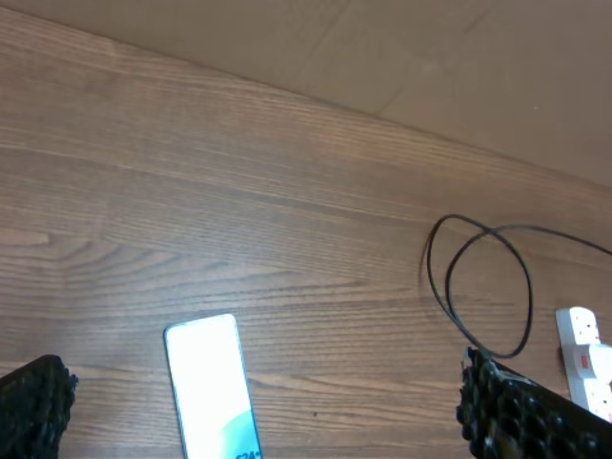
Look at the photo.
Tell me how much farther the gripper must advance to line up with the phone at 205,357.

10in

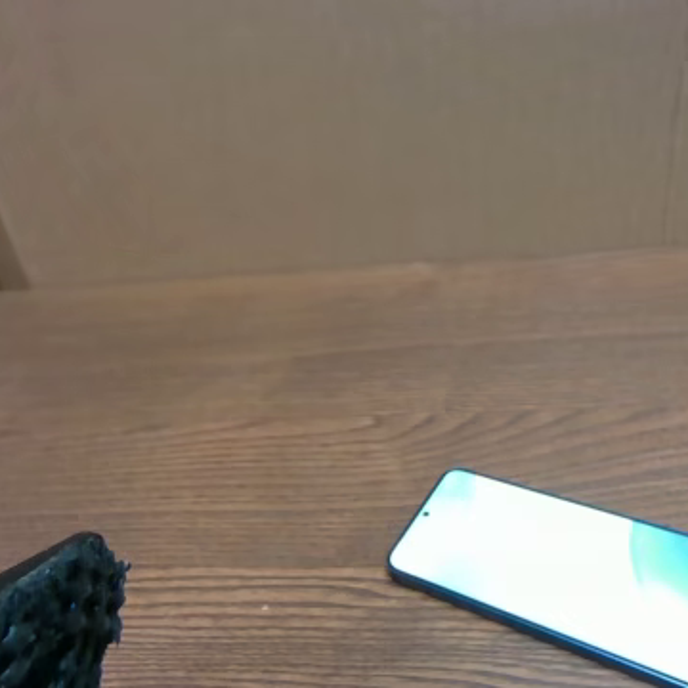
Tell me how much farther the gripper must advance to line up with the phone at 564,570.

5in

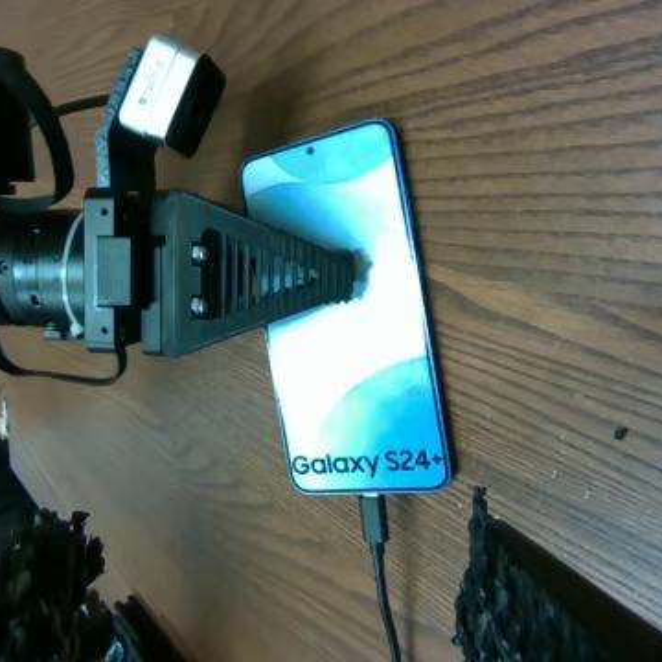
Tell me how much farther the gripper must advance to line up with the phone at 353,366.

7in

